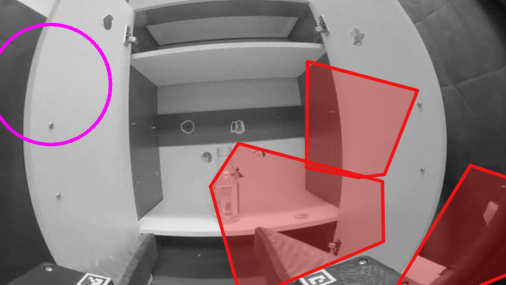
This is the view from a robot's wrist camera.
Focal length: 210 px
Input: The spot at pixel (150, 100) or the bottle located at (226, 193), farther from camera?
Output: the spot at pixel (150, 100)
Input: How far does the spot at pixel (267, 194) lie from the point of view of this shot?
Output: 72.5 centimetres
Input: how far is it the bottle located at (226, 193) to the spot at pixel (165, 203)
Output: 30.2 centimetres
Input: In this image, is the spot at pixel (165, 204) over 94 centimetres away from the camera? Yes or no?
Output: no
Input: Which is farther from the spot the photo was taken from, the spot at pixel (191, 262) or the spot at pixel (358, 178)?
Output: the spot at pixel (191, 262)
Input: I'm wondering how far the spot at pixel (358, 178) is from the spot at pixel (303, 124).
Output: 38.1 centimetres
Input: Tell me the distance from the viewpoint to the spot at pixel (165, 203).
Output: 64.0 centimetres
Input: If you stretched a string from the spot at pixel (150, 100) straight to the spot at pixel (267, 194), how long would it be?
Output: 54.0 centimetres
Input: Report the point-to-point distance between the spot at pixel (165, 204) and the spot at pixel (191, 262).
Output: 23.9 centimetres
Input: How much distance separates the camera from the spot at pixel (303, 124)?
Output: 73.3 centimetres
